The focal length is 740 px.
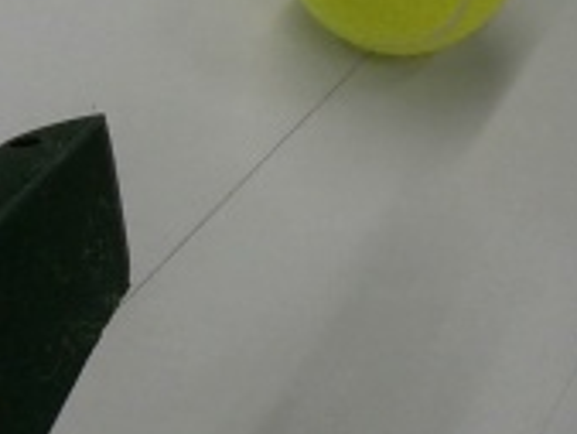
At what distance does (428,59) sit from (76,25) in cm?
10.0

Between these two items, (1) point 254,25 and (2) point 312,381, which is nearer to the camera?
(2) point 312,381

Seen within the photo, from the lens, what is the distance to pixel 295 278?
0.17 meters

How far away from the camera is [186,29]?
21.8 centimetres

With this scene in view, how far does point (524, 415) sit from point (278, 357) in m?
0.06

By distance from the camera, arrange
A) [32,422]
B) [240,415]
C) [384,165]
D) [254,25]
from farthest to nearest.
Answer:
[254,25]
[384,165]
[240,415]
[32,422]

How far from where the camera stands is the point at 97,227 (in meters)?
0.10

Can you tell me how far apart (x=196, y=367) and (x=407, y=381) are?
1.81 inches

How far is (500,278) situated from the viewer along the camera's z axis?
0.579 ft

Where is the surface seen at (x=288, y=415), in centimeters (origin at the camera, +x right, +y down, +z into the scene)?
(0.0, 4.2, 15.8)

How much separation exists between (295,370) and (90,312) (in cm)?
7.8

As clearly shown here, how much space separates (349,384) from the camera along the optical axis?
0.16 metres

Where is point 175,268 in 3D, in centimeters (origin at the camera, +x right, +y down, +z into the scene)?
(-2.5, 1.2, 17.7)

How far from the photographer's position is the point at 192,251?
0.18 meters

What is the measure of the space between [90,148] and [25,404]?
31 mm

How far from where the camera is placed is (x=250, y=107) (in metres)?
0.20

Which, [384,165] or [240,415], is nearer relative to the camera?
[240,415]

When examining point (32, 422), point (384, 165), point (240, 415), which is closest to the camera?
point (32, 422)

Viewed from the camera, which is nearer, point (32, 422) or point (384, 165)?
point (32, 422)

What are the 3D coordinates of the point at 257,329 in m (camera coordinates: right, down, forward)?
(-0.006, 0.025, 0.168)

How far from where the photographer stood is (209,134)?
19.7cm

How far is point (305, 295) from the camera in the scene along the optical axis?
6.81 inches
